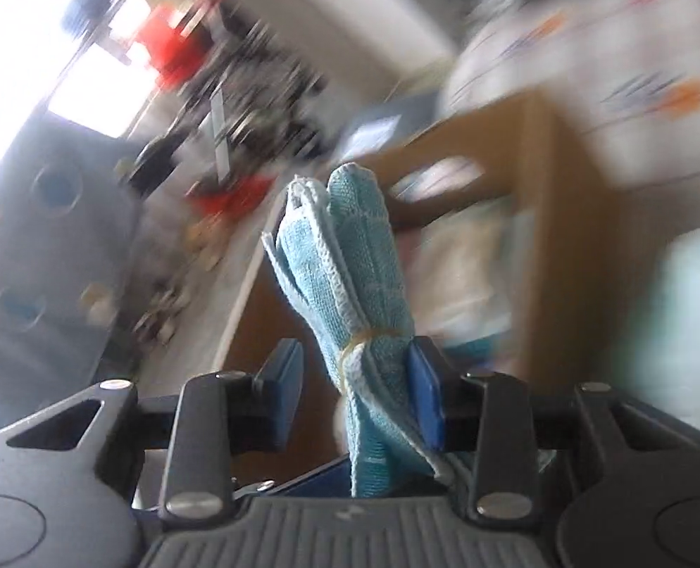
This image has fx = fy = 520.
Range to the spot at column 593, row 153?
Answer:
~0.34m
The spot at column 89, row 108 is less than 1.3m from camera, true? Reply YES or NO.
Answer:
NO
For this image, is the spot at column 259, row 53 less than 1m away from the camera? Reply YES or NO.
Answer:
NO
